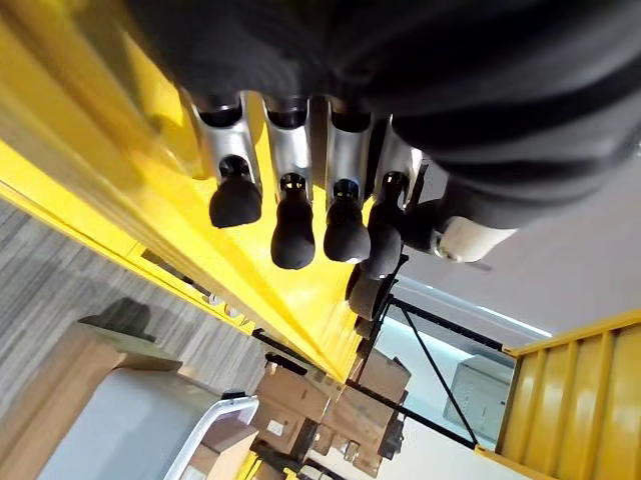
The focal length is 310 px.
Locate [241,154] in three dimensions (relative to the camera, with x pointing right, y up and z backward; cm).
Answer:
(-2.9, 3.5, -10.5)

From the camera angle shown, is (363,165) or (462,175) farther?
(363,165)

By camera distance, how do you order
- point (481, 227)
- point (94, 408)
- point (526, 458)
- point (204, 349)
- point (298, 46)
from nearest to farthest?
point (298, 46), point (481, 227), point (94, 408), point (526, 458), point (204, 349)

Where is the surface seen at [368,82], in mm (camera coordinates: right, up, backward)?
(8, 34, -61)

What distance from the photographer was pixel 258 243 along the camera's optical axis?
0.199m

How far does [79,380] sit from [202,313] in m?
0.470

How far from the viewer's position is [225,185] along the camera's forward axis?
0.106 metres

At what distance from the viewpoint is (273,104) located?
96 mm

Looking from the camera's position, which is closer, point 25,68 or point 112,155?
point 25,68

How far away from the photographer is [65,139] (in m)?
0.087

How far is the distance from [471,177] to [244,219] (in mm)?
73

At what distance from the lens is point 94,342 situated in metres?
0.779

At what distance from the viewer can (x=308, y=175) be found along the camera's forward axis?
0.121 meters

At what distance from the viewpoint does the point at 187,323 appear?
1.140 metres

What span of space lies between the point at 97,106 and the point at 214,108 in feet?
0.114

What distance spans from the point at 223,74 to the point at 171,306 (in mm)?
1106

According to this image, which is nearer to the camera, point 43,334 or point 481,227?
point 481,227

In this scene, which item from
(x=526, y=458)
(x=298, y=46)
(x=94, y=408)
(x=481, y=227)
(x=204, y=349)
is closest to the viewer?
(x=298, y=46)

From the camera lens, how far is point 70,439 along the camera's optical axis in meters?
0.703

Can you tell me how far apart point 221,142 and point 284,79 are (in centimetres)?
3.6

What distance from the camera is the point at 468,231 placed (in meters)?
0.093

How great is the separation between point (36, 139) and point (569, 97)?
0.406 ft

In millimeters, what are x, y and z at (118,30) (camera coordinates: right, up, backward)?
(-59, 64, -87)
